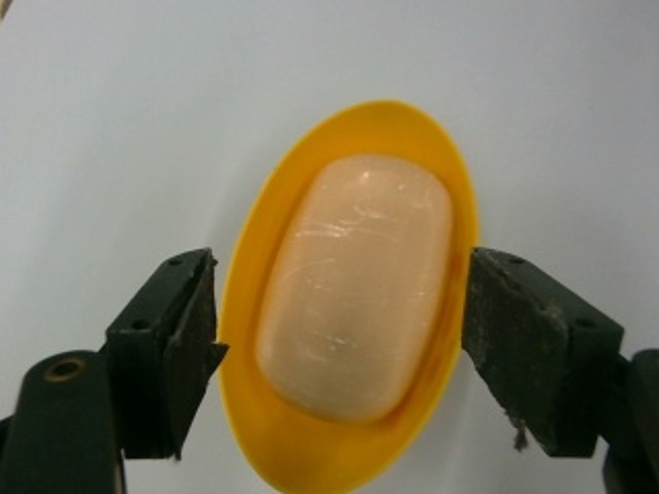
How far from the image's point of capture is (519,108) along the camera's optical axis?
0.223m

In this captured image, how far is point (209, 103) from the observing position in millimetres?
237

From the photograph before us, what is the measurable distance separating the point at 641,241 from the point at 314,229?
0.468 ft

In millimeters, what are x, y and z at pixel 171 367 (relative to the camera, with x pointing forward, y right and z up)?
(69, -25, -19)

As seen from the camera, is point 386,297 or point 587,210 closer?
point 386,297

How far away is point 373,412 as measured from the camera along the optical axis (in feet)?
0.506

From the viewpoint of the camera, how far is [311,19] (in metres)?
0.249

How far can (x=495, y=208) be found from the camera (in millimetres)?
208

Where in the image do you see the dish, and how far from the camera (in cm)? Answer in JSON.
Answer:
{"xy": [248, 252], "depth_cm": 18.1}

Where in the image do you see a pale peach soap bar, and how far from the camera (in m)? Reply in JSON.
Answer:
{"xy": [357, 280], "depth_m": 0.163}

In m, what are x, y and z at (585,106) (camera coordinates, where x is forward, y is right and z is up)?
(0.220, 0.123, 0.068)

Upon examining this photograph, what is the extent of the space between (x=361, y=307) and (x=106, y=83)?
0.200 metres

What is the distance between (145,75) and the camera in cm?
24.6

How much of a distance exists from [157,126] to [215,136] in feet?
0.111

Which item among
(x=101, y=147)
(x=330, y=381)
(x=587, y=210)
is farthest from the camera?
(x=101, y=147)

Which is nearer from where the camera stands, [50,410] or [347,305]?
[50,410]

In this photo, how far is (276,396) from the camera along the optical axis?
0.163 m

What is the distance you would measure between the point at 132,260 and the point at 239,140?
8.1 centimetres

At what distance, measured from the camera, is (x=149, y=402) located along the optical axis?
0.067m
